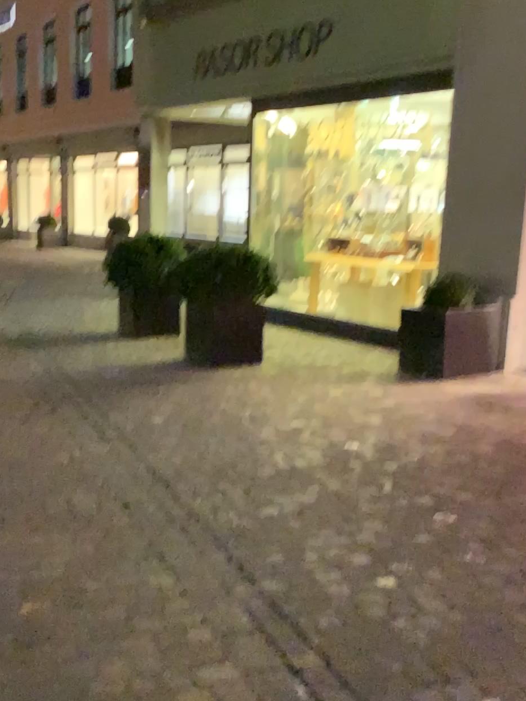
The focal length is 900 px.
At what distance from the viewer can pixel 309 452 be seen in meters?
4.79

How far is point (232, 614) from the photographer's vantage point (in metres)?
2.87

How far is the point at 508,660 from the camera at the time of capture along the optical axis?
2613 mm

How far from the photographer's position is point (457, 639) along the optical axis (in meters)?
2.74

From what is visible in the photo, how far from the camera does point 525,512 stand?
390 cm

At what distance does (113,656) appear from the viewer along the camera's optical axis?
253 centimetres

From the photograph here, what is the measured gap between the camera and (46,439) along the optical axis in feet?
15.8

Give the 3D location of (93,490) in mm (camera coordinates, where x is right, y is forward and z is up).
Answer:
(-771, 4007, -637)

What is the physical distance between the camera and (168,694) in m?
2.35

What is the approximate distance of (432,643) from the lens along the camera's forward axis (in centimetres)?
271

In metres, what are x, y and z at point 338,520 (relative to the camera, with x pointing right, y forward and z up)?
(0.32, 3.77, -0.72)
